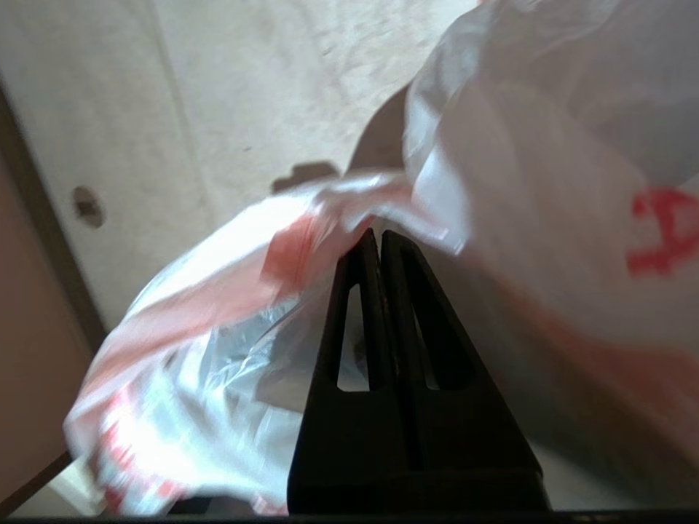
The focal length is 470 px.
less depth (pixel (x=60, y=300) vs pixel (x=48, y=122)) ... Pixel (x=48, y=122)
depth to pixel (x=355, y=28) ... 34.7 cm
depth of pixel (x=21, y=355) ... 65.1 cm
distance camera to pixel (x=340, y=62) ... 36.5 cm
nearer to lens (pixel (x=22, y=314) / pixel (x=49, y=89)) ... Pixel (x=49, y=89)
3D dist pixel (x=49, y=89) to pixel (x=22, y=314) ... 31.3 cm
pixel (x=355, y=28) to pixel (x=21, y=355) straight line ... 63.6 cm
